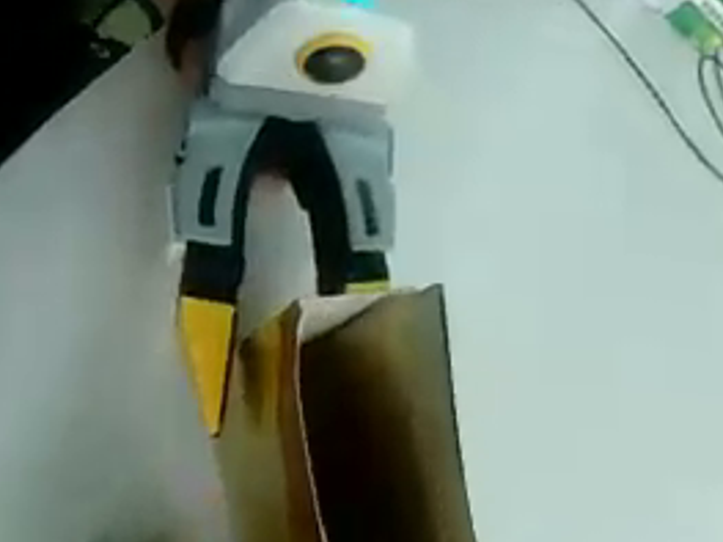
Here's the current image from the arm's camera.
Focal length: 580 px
- What distance is the point at (575,72) from the camera at (cm)?
- 47.2 cm.
- Estimate, in the real 3D scene, the distance from the point at (479,419) to the point at (350,180). [cm]
- 17.2 cm.
- what is distance of the point at (53,265) to the camera
[cm]
- 25.9 cm.
- Would the point at (479,419) be more than 17 cm from the camera in this shot?
- Yes.
- How far does the point at (490,257) sit from the point at (53,265) (cm)?
- 26.1 cm.
